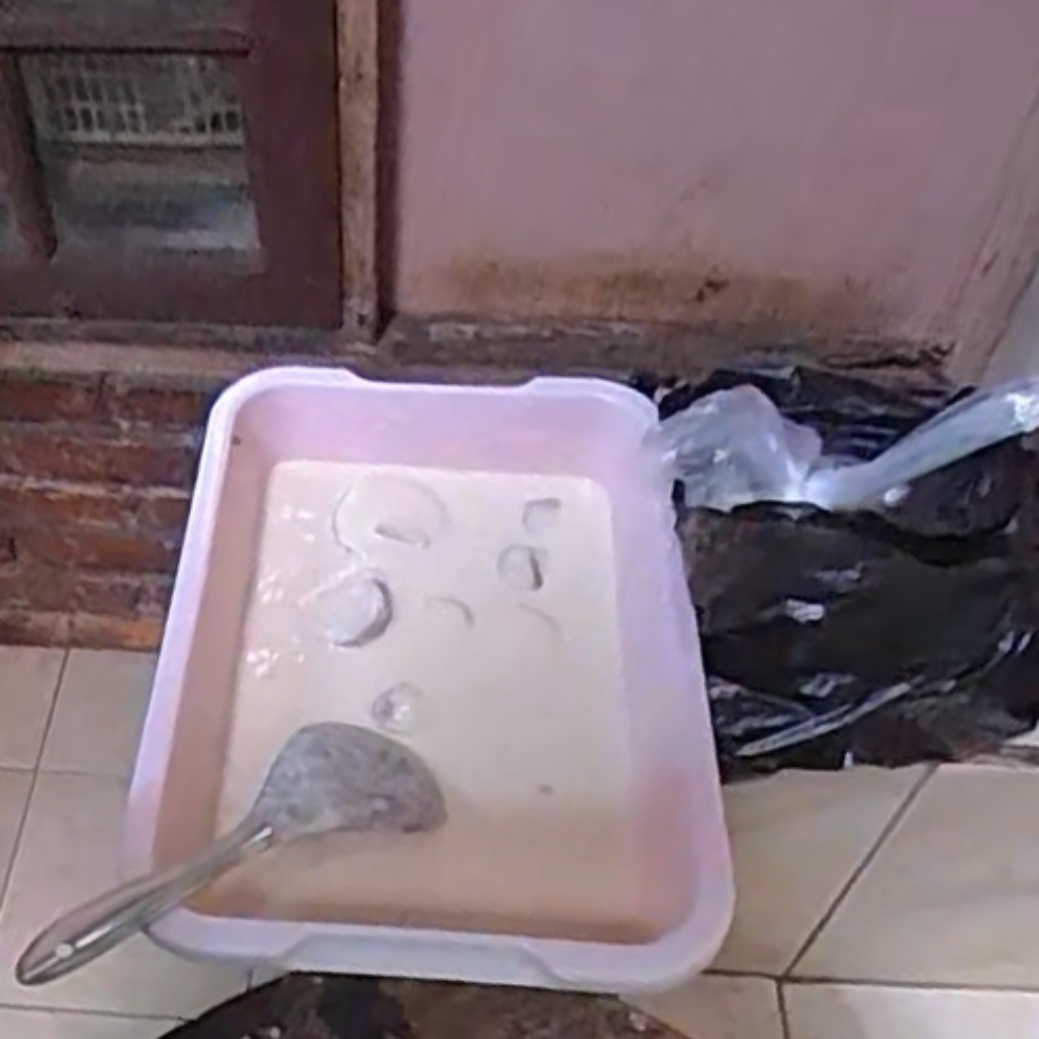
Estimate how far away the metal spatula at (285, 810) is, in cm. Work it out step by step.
Edge pixels: (14, 970), (444, 796)
Physical span ~ 18.9 cm
Apparent span = sqrt((444 - 14)**2 + (970 - 796)**2) = 464 px
Focal length ~ 1210 px
Depth = focal length * physical span / apparent span = 1210 * 18.9 / 464 = 49.3 cm
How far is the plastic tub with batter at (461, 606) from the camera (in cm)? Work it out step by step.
Edge pixels: (422, 382), (422, 979)
Physical span ~ 28.6 cm
Apparent span = 979 - 382 = 597 px
Depth = focal length * physical span / apparent span = 1210 * 28.6 / 597 = 58.0 cm
